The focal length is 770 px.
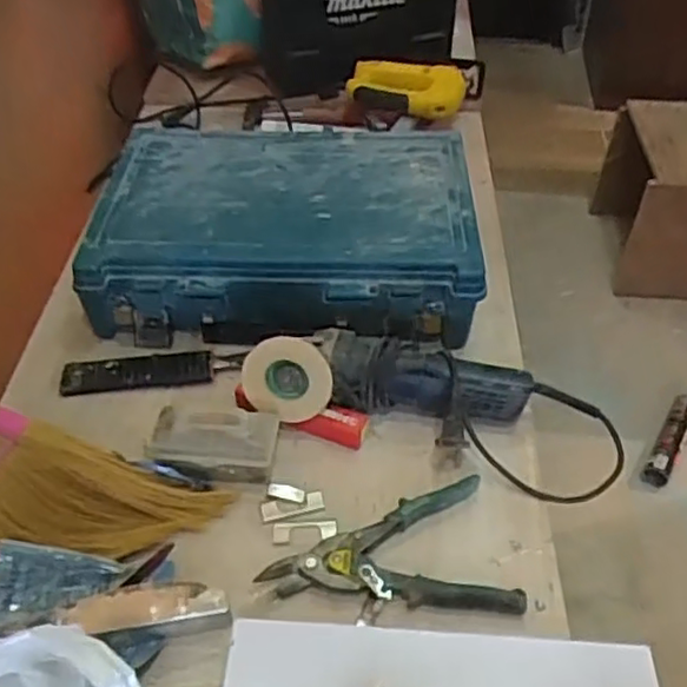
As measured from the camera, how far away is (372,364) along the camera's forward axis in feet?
2.723

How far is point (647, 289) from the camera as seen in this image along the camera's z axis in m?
1.783

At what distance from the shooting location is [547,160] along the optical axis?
7.376ft

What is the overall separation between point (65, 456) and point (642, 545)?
1063mm

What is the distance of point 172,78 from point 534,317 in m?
0.933

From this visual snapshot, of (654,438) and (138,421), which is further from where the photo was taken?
(654,438)

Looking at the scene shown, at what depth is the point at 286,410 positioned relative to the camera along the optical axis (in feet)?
2.704

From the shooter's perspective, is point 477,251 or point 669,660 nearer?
point 477,251

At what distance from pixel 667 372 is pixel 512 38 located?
1509mm

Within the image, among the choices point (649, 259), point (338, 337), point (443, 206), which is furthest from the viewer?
point (649, 259)

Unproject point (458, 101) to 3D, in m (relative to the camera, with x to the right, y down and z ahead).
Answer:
(0.188, -0.394, 1.255)

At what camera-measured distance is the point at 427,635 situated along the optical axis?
0.635 meters

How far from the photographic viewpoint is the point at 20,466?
0.691 metres

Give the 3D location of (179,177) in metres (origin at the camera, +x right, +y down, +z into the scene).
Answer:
(-0.212, -0.215, 0.987)

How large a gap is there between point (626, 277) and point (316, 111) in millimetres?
856

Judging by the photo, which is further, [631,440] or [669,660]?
[631,440]

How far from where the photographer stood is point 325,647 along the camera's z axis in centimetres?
63.0

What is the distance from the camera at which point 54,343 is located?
0.942 metres

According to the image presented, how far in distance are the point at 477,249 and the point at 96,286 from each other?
44.1cm

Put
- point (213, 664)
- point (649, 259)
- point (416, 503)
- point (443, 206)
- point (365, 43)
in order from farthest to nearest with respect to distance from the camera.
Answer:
point (649, 259), point (365, 43), point (443, 206), point (416, 503), point (213, 664)

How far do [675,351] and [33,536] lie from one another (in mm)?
1407

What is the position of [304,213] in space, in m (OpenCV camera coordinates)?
(-0.048, -0.159, 0.938)

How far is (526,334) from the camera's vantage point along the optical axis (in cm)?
169.0
